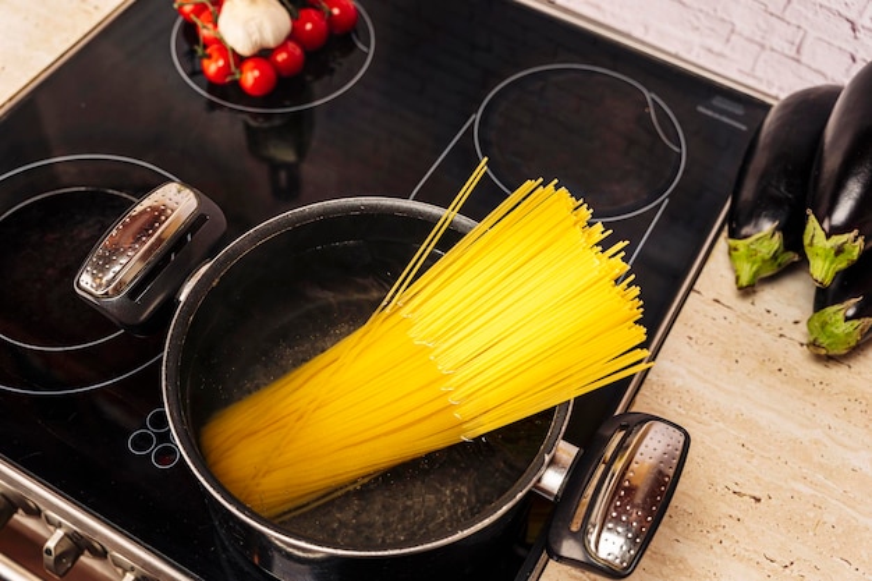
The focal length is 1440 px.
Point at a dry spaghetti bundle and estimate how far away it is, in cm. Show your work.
Position in the image: (443, 354)
Endpoints: (222, 479), (623, 245)
Apparent size = sqrt((623 - 222)^2 + (479 - 245)^2) = 464 px
Real size: about 24.0 cm
Depth = focal length * real size / apparent size = 1440 * 24.0 / 464 = 74.5 cm
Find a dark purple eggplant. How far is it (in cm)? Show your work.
Position in the image: (776, 186)
Endpoints: (743, 287), (808, 88)
Apparent size = sqrt((808 - 743)^2 + (287 - 88)^2) = 209 px
Real size: about 12.7 cm
Depth = focal length * real size / apparent size = 1440 * 12.7 / 209 = 87.5 cm
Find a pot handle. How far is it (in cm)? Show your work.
Position in the image: (617, 493)
Endpoints: (577, 564), (662, 420)
Apparent size = sqrt((662 - 577)^2 + (564 - 420)^2) = 167 px
Real size: about 8.4 cm
Depth = focal length * real size / apparent size = 1440 * 8.4 / 167 = 72.4 cm
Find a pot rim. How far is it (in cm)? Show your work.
Position in the image: (190, 439)
Endpoints: (206, 264), (460, 539)
Apparent size = sqrt((460 - 206)^2 + (539 - 264)^2) = 374 px
Real size: about 19.1 cm
Depth = focal length * real size / apparent size = 1440 * 19.1 / 374 = 73.5 cm
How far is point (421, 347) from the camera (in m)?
0.749
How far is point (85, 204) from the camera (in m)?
0.918
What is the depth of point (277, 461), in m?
0.750
